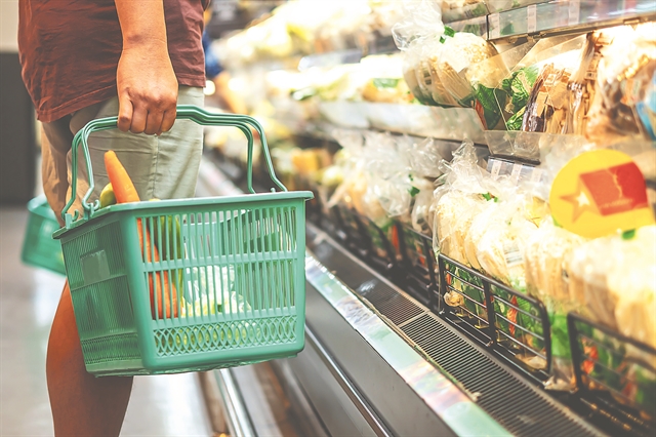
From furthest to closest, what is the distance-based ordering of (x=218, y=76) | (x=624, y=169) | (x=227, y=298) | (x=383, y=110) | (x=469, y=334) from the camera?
(x=218, y=76) > (x=383, y=110) > (x=469, y=334) > (x=227, y=298) > (x=624, y=169)

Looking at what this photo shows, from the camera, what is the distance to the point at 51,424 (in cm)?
231

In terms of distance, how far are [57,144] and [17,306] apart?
2050 mm

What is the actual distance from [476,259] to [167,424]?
4.10 feet

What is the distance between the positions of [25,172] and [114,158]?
5.26 m

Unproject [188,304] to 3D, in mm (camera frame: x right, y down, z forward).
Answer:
(-238, 146, 1287)

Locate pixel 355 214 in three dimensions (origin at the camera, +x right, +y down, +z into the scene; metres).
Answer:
(0.09, -0.01, 2.56)

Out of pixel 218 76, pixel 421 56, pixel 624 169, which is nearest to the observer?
pixel 624 169

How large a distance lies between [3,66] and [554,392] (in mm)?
6057

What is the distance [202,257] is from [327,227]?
1.97 m

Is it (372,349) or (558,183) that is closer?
(558,183)

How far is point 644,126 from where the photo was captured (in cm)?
109

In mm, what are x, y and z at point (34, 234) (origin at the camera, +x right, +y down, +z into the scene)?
(-1524, 82, 3926)

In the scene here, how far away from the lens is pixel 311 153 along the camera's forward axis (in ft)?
12.4

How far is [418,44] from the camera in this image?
1950 millimetres

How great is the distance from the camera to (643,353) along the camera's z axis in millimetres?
1024

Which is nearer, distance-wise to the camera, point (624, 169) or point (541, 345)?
point (624, 169)

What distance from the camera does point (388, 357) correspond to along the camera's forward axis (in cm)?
155

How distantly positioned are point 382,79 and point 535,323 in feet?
4.59

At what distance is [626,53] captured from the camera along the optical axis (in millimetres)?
1156

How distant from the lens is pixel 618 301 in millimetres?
1052

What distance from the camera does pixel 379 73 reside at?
2797 mm

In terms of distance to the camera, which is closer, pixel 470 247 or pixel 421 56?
pixel 470 247
